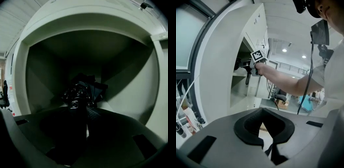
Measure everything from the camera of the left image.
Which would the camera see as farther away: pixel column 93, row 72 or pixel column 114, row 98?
It would be pixel column 93, row 72.
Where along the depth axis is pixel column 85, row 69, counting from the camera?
Estimated at 16.1 inches.
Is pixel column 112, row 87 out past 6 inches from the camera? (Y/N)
Y
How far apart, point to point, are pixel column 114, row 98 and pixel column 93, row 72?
Straight line: 10.8 inches.
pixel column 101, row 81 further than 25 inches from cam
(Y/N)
N
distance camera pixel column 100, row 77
I'd say 16.4 inches.
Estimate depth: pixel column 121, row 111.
It's about 5.3 inches away.
